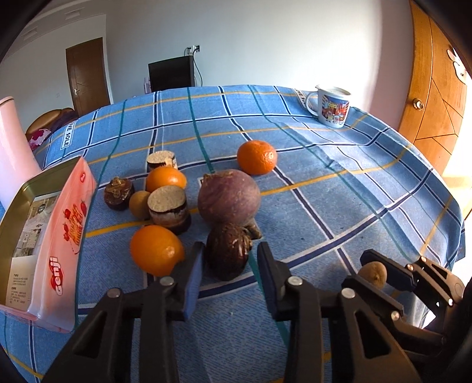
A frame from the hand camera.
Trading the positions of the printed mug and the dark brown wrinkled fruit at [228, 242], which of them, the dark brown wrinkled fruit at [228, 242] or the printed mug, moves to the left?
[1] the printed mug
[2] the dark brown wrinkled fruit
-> [1] the printed mug
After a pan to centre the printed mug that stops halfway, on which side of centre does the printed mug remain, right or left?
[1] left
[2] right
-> [2] right
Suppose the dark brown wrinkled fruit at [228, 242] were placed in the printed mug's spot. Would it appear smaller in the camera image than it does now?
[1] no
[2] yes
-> [2] yes
